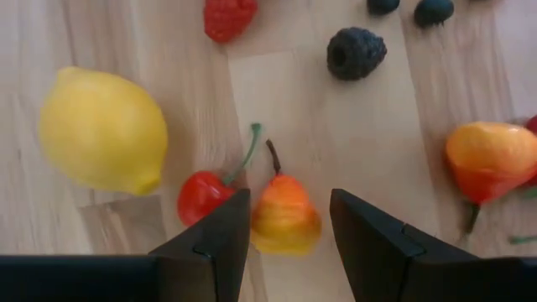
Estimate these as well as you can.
Counting the dark berry located at <356, 52> and the red cherry located at <201, 197>, how many lie further left in the image than the red cherry located at <201, 197>: none or one?
Answer:
none
If the dark berry located at <356, 52> had been mistakenly moved to exactly where the yellow lemon located at <102, 130> is, which way would it need to go back in the image, right or left?
Answer:
right
Seen from the camera, does reaching the small orange pear-shaped fruit located at <284, 220> from its right put the hand between the red cherry located at <201, 197> and the small orange pear-shaped fruit located at <284, 220>?
Answer:
no
Slicing the image top to bottom at a point between the small orange pear-shaped fruit located at <284, 220> and the yellow lemon located at <102, 130>, would the yellow lemon located at <102, 130> be in the left or right half?
Answer:
left
